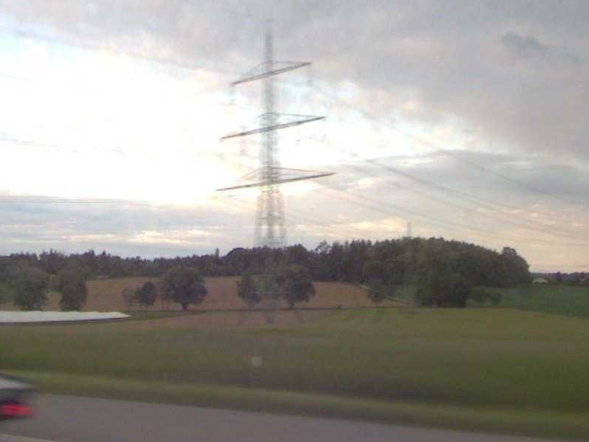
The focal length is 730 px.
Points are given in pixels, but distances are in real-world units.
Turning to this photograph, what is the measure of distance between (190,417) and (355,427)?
2087 millimetres

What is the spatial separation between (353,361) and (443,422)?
422cm

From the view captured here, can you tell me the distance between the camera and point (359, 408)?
30.3ft

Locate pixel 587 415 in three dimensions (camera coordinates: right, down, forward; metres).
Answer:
(3.64, 2.35, 9.30)

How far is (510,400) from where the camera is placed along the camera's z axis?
10.1 meters

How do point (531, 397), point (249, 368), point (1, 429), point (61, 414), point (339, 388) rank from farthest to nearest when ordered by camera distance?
point (249, 368)
point (339, 388)
point (531, 397)
point (61, 414)
point (1, 429)

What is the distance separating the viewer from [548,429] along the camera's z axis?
8.15 metres

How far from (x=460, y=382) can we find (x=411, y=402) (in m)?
0.74

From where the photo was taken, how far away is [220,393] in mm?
10458

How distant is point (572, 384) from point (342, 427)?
3619 millimetres

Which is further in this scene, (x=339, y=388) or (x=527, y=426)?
(x=339, y=388)

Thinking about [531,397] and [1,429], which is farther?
[531,397]

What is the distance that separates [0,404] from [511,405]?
278 inches

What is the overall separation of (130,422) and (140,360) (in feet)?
16.4

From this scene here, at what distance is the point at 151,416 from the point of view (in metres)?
9.03

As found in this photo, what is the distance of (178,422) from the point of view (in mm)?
8616

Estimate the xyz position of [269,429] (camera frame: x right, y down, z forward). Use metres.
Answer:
(-0.28, 2.30, 8.21)

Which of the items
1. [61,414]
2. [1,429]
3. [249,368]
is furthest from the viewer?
[249,368]

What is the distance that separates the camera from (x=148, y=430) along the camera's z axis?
8.06 m

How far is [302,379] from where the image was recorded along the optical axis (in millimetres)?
11696

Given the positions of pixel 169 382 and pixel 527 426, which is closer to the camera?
pixel 527 426

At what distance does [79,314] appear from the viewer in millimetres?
22891

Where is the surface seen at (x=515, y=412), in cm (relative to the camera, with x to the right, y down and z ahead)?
(304, 256, 1019)
